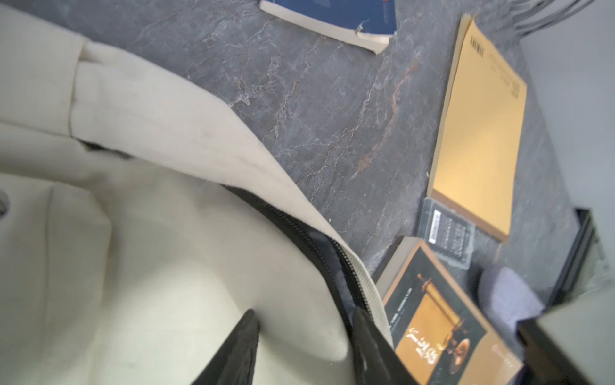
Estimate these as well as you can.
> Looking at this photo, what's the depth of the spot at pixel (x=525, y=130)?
approx. 0.366 m
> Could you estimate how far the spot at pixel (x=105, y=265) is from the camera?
approx. 0.118 m
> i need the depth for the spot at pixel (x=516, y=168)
approx. 0.344 m
